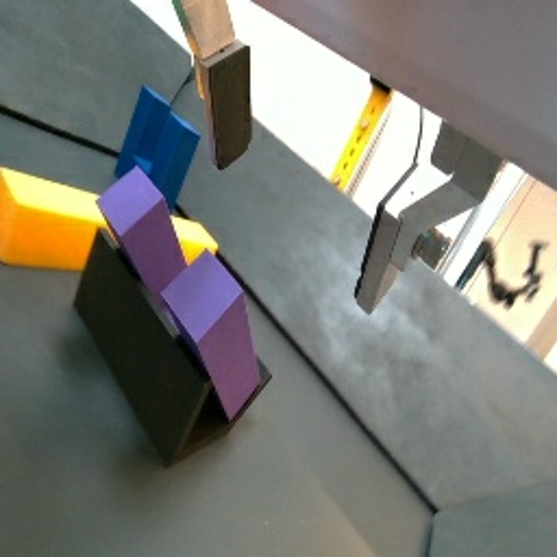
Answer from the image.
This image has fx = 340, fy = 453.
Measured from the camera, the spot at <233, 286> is 6.7 inches away.
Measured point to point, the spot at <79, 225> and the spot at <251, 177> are 12.4 inches apart.
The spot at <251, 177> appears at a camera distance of 21.1 inches.
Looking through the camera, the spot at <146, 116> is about 17.3 inches away.
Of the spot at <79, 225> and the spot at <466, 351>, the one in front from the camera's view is the spot at <79, 225>.
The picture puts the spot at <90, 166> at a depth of 17.3 inches.
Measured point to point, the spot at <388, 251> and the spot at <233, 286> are 3.1 inches apart.
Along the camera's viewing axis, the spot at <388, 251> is 4.7 inches out.
